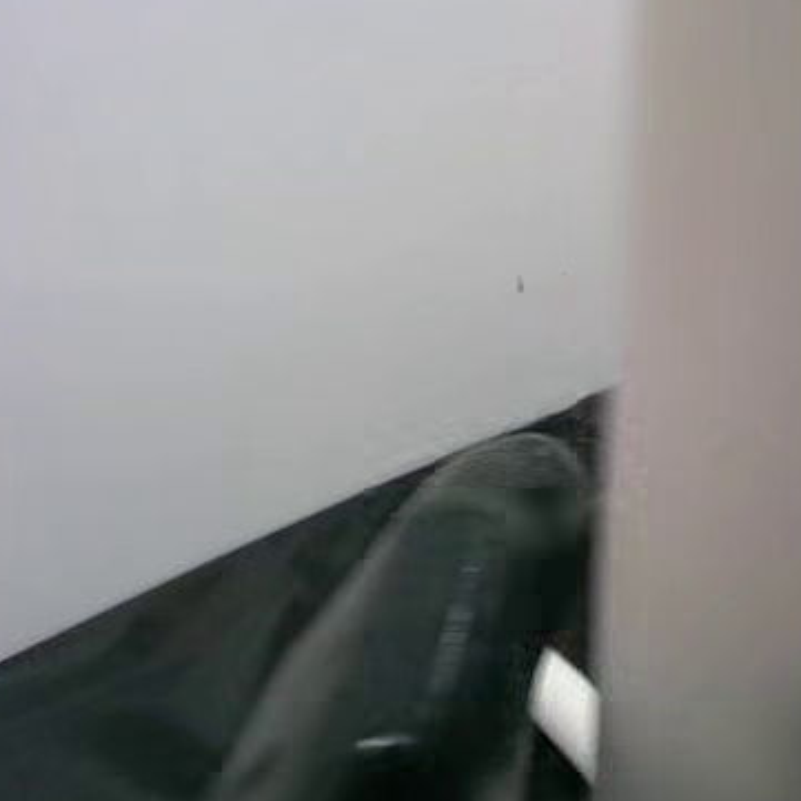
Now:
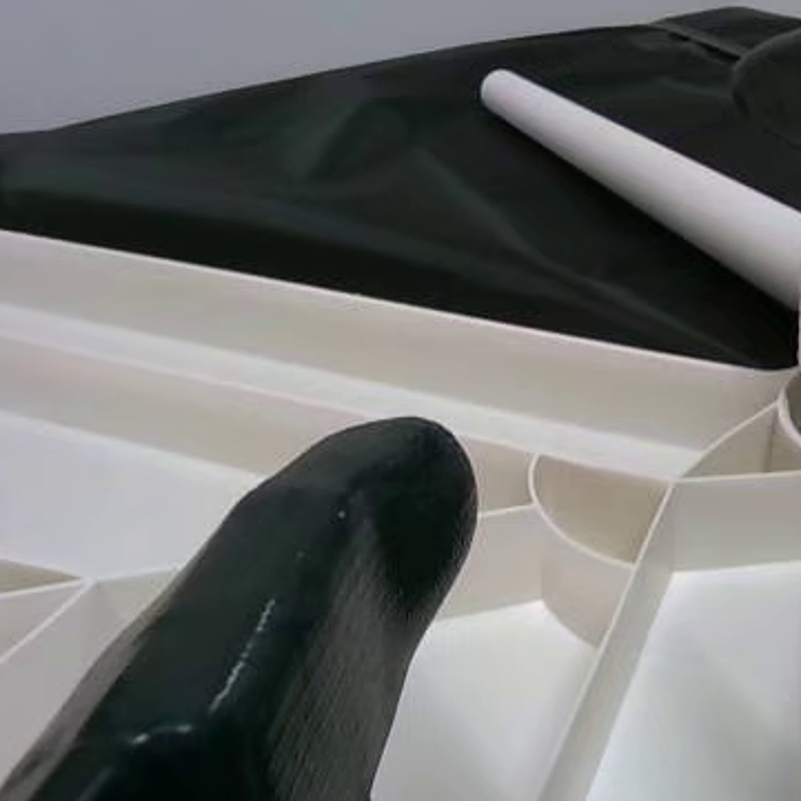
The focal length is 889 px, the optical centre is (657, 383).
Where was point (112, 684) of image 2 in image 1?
on the gripper
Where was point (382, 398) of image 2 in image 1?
out of view
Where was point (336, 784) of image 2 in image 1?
on the gripper
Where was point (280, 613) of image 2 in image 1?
on the gripper
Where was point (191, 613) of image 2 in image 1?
on the gripper
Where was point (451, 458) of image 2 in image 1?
on the gripper
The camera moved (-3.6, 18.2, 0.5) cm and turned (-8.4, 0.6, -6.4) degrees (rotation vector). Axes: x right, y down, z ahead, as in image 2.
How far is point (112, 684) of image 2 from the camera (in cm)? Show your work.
In image 1: it moves with the camera, so can't triangulate
Depth ~ 5.7 cm
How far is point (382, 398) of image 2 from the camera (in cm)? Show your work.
In image 1: out of view, so can't triangulate
Depth ~ 25.2 cm
